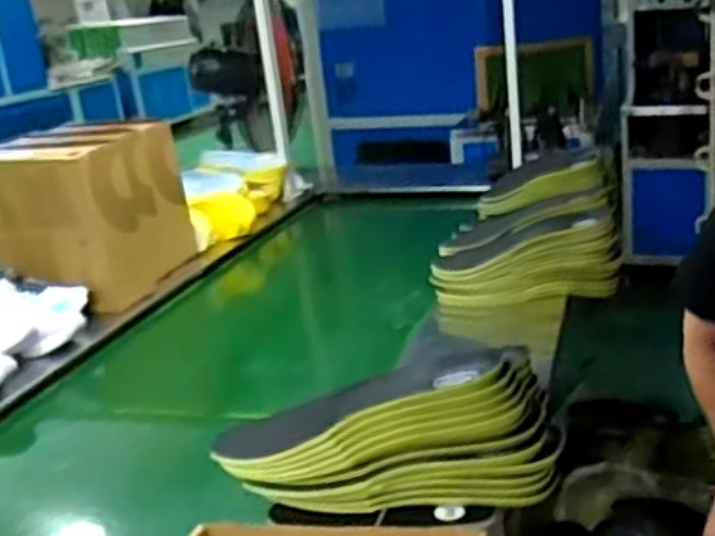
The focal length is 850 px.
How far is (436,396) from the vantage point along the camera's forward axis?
29.10 inches

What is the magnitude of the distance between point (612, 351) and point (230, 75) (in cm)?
140.0

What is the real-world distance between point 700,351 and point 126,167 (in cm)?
104.9

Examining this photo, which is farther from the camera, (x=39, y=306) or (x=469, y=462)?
(x=39, y=306)

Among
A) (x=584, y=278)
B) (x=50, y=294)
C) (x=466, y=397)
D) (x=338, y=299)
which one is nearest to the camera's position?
(x=466, y=397)

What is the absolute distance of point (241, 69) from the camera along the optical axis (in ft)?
8.02

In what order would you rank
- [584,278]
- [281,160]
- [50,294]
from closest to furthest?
[584,278] < [50,294] < [281,160]

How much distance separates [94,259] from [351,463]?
93.0 centimetres

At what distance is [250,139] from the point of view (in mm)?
2512

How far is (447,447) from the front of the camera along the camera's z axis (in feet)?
2.45

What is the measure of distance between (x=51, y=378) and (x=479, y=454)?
903 mm

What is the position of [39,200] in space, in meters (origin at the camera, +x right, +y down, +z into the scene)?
(-0.522, -0.110, 1.524)

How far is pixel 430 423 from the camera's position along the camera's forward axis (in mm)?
742

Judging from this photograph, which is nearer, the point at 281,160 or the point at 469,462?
the point at 469,462

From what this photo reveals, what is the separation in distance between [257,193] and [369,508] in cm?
140.9

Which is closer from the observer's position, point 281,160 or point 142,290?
point 142,290

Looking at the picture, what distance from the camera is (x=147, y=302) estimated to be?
166.3 cm

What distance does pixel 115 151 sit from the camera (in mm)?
1554

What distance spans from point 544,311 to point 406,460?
0.66 meters

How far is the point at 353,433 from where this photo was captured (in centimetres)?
74.6

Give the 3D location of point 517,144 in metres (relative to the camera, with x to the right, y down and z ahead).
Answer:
(0.393, -0.304, 2.048)

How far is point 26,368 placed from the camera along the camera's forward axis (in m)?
1.37

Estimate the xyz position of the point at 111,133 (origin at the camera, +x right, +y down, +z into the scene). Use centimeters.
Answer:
(-42.3, -23.4, 158.4)
